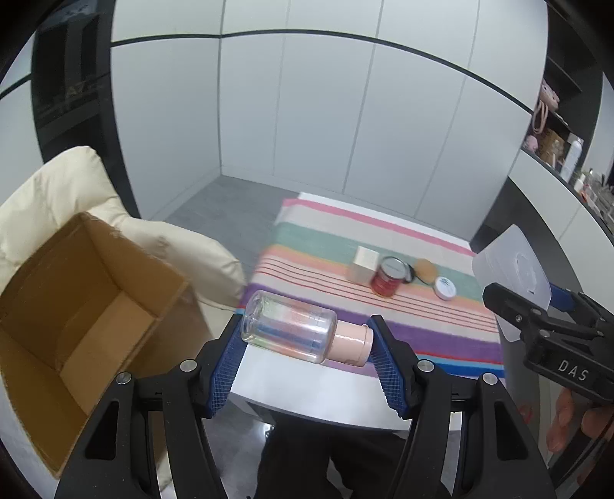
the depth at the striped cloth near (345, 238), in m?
0.542 metres

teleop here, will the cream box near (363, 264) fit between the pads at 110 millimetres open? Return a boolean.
True

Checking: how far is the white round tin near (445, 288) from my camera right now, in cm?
44.9 centimetres

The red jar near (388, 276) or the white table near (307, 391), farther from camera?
The red jar

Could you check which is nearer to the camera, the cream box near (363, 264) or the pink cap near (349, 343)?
The pink cap

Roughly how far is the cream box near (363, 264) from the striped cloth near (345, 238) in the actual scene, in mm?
135 millimetres

